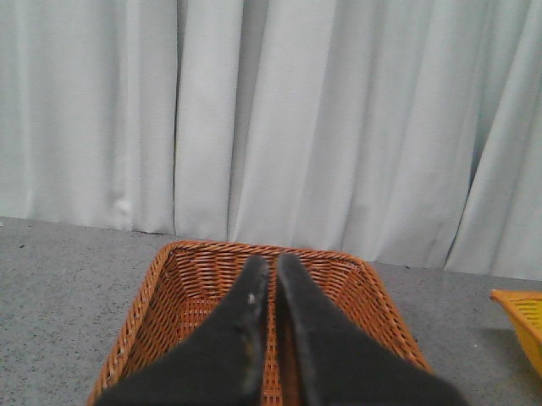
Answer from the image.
how far is the brown wicker basket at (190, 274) in front of gripper along the direction its pointing
Answer in cm. Number only.
31.8
Give me the side offset to the brown wicker basket, measured from the fingertips. Answer in cm. Number only. Positive means right.
-8.8
